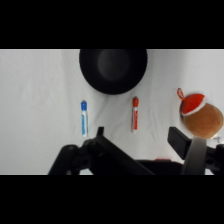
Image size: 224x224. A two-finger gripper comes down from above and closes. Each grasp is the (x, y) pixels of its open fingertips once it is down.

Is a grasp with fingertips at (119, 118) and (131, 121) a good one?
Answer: No

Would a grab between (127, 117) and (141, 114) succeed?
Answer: Yes

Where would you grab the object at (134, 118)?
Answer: [[128, 115], [140, 115]]

